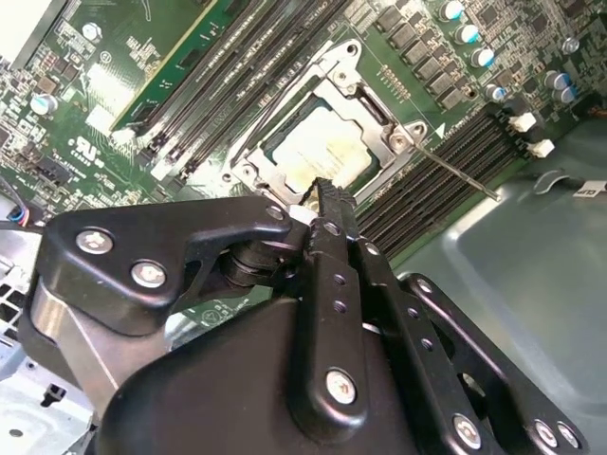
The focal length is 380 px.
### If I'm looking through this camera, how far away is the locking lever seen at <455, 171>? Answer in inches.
8.4 in

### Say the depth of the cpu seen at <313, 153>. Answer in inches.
7.9 in

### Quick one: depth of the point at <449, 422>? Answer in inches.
2.5 in

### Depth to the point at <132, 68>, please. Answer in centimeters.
18.4 cm

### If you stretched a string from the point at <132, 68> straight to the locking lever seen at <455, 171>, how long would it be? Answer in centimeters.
18.0 cm

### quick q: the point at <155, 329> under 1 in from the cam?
no

